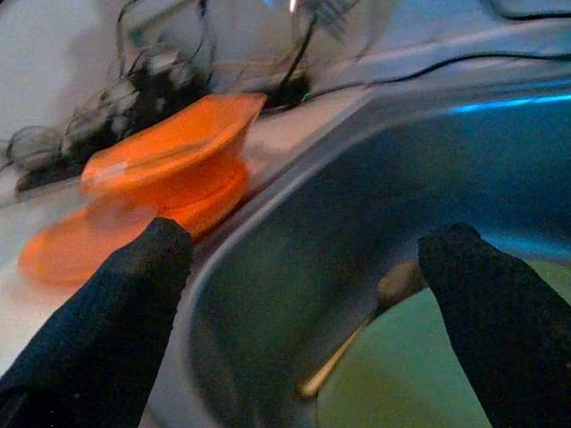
Query: Distance of the spot at column 280, row 102 relative to the spot at column 525, row 351, in m? Round it. Use a full sentence.
Result: The distance separating the spot at column 525, row 351 and the spot at column 280, row 102 is roughly 0.55m.
Query: Distance of the spot at column 435, row 73 relative to the spot at column 508, row 387, in m? Round it. Use a full sentence.
Result: The distance separating the spot at column 508, row 387 and the spot at column 435, row 73 is roughly 0.44m.
Query: Distance of the spot at column 528, row 286 relative to the spot at column 547, row 79, in m? Round it. Use a full sentence.
Result: The distance separating the spot at column 547, row 79 and the spot at column 528, row 286 is roughly 0.34m.
Query: Depth reading at the spot at column 435, row 73, in m? Round it. Use a full sentence.
Result: As far as I can tell, the spot at column 435, row 73 is 0.43m from the camera.
Query: Depth-wise, which is further back, the spot at column 280, row 102 or the spot at column 508, row 387? Use a full sentence.
Result: In this photo, of the spot at column 280, row 102 and the spot at column 508, row 387, the more distant one is the spot at column 280, row 102.
Query: Which is closest to the camera between the spot at column 397, row 104 and the spot at column 528, row 286? Use a full sentence.
Result: Between the spot at column 397, row 104 and the spot at column 528, row 286, the lens is nearest to the spot at column 528, row 286.
